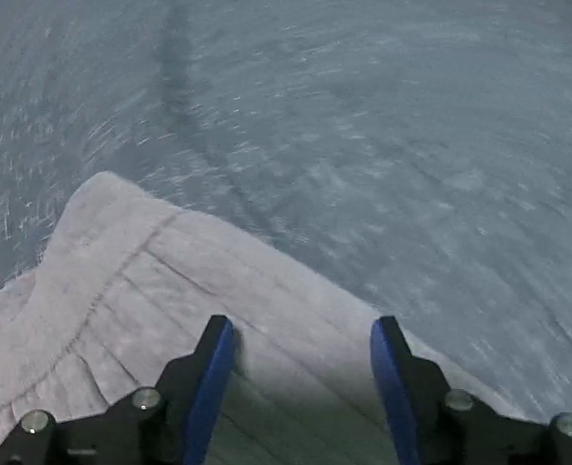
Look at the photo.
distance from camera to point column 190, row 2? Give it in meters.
About 0.277 meters.
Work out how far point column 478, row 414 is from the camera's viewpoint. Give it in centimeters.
About 7.0 centimeters.
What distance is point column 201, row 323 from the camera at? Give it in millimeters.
About 121 millimeters.
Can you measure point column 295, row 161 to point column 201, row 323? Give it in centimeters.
About 10.0 centimeters.
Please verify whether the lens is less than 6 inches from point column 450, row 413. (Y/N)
Y.
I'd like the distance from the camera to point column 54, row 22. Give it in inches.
About 10.8 inches.
